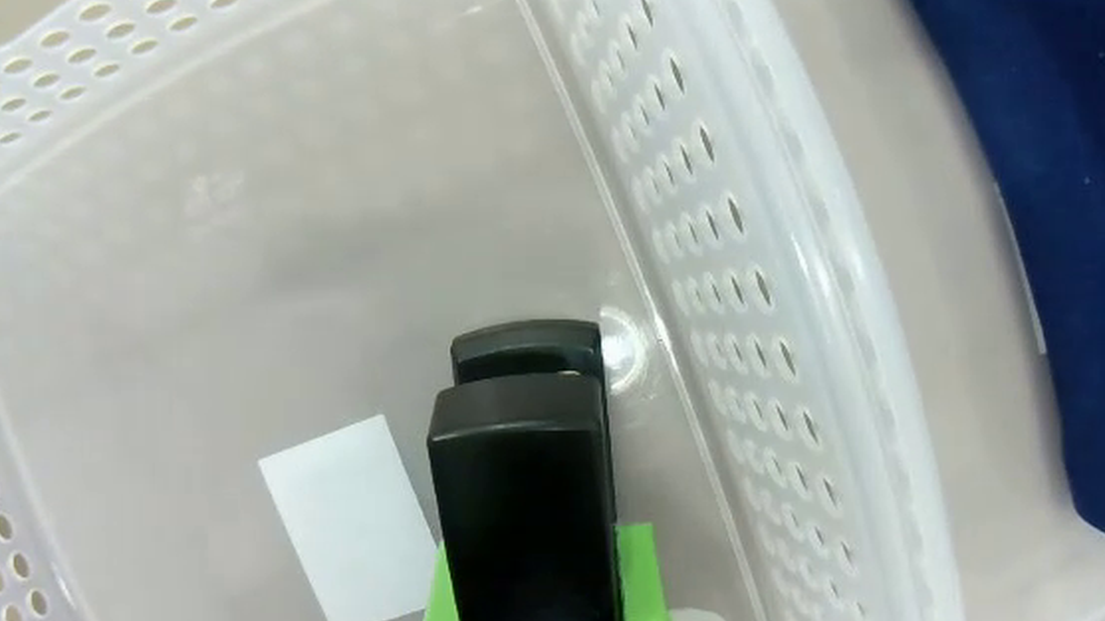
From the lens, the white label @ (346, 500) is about 17.5 centimetres away.
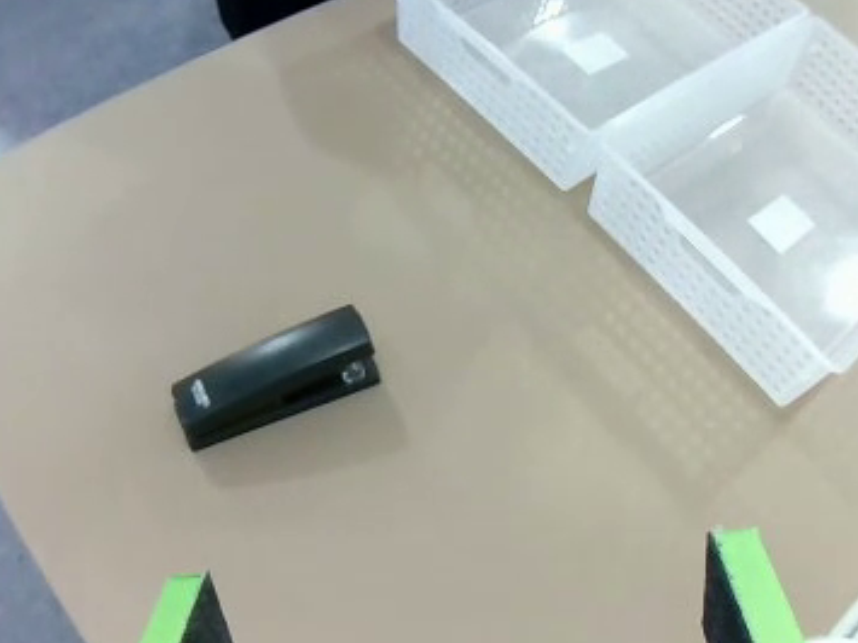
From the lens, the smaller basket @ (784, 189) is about 64.4 centimetres away.
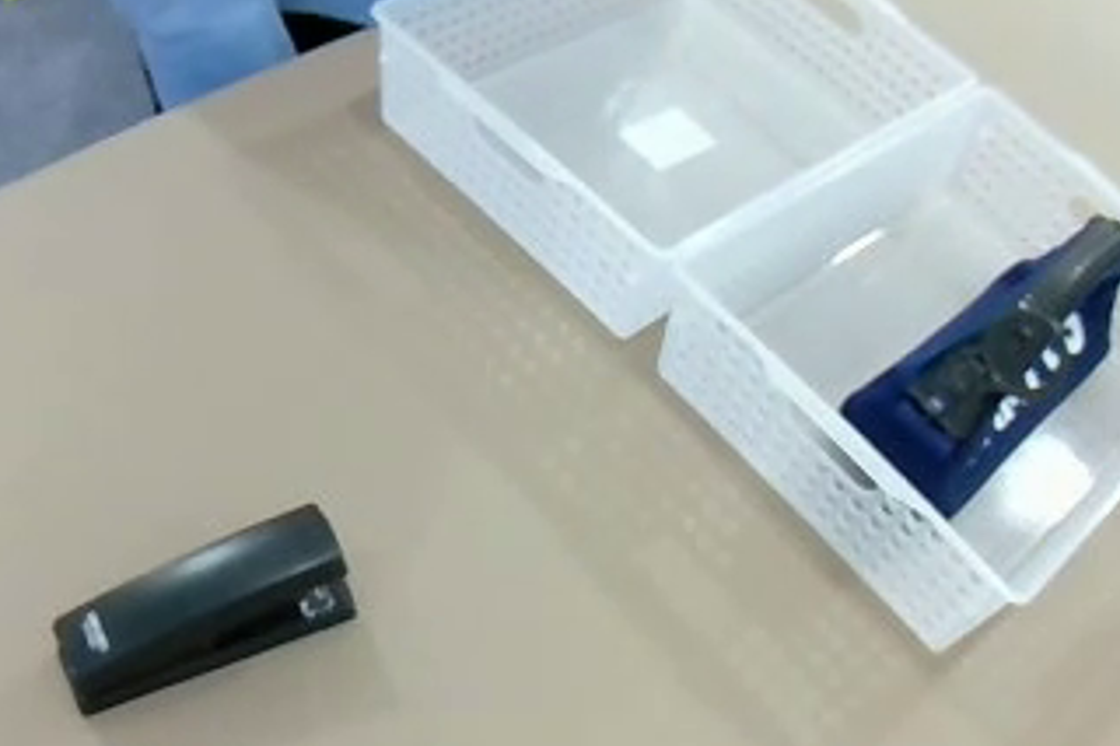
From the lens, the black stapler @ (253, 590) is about 47.8 centimetres away.
